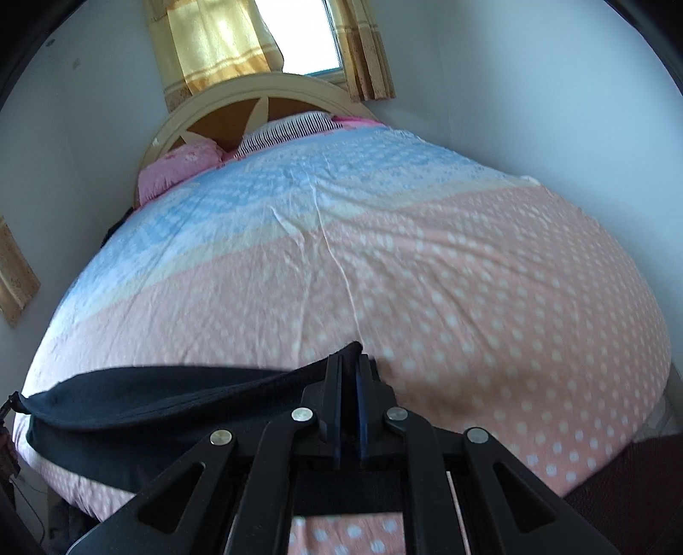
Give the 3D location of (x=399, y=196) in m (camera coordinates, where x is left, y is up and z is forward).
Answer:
(-0.102, 0.177, 0.449)

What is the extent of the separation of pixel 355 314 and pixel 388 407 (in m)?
0.171

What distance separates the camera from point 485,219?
12.84 inches

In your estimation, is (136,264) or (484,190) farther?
(136,264)

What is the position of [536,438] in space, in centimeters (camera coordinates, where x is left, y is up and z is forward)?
(-14.4, -10.8, 13.4)

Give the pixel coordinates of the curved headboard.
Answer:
(239, 98)

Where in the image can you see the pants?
(150, 397)

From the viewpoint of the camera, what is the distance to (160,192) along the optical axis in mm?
1181

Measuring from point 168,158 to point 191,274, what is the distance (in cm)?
132.7

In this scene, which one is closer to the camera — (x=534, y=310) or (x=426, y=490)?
(x=426, y=490)

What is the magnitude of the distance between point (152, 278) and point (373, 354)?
516mm

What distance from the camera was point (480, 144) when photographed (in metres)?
1.359

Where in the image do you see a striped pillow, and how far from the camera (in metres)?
[286,128], 1.266 metres

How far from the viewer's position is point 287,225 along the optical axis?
0.465 m

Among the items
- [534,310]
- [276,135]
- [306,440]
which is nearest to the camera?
[306,440]

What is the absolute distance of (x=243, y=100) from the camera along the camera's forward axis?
130.7cm

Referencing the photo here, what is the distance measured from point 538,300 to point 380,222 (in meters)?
0.251

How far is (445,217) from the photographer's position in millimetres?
353

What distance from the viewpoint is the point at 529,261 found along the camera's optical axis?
249mm

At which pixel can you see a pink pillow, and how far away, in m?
[179, 167], 1.163 m

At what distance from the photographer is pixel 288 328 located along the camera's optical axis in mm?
262

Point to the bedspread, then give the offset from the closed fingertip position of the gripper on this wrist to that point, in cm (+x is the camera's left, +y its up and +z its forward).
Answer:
(470, 278), offset (-13.1, 5.3, 12.2)
